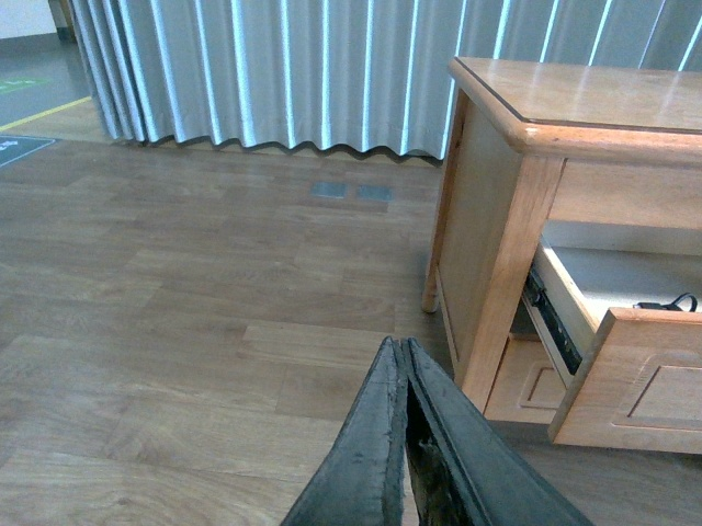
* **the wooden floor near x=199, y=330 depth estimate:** 0.9 metres.
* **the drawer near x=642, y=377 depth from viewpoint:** 0.3 metres.
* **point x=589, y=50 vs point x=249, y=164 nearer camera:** Point x=589, y=50.
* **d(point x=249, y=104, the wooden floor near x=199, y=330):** 1.2 metres.
